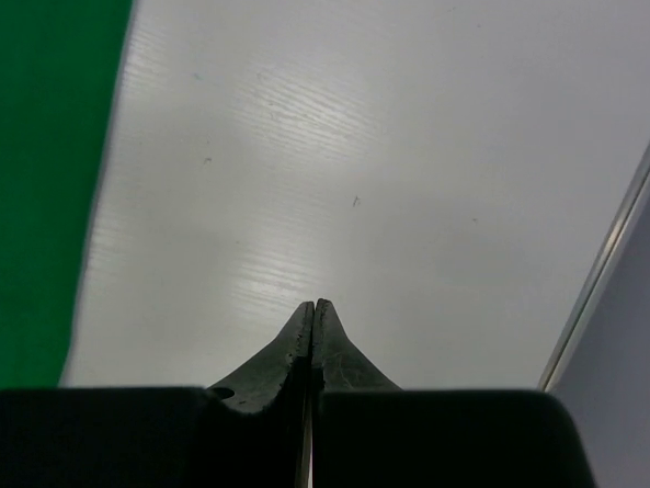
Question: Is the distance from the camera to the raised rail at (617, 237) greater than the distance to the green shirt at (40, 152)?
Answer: yes

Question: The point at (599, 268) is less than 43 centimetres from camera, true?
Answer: yes

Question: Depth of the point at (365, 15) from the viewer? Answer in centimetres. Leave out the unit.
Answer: 24.3

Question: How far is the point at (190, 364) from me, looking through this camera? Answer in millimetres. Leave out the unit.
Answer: 269

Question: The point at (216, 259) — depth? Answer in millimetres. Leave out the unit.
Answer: 257

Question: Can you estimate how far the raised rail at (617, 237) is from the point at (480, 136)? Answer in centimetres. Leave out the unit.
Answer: 15.2

